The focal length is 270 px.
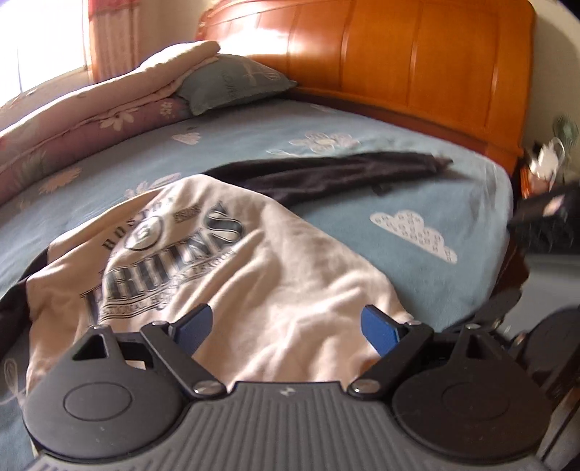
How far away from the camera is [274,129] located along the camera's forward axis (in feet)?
2.27

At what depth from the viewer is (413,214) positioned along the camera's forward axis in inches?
14.99

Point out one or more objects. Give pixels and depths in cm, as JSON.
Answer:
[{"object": "folded pink floral quilt", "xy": [91, 112], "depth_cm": 63.8}, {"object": "grey pillow", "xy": [236, 83], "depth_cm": 83.0}, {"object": "blue flower-patterned bedsheet", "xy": [417, 185], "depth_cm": 44.8}, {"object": "orange wooden headboard", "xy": [399, 58], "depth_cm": 64.8}]

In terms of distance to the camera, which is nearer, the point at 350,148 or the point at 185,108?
the point at 350,148

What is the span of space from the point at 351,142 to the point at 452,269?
16.95 inches

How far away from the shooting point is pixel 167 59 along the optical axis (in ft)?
2.48

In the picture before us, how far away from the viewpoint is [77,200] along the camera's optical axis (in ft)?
1.45

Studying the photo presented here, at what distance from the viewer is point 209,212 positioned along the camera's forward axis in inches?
13.25

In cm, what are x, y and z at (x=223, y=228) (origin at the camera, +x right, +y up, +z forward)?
(-7.7, 1.9, 32.2)

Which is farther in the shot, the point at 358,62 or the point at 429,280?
the point at 358,62

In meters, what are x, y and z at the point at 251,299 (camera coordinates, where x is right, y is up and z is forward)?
(-0.034, -0.052, 0.254)

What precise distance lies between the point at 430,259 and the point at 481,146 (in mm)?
564

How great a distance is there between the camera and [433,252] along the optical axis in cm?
31.7

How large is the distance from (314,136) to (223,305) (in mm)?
547

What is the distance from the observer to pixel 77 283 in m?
0.25

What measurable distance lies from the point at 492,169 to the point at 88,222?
0.86 m

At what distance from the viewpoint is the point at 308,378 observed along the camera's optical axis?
19.2 centimetres

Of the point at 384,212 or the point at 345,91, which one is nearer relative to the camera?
the point at 384,212
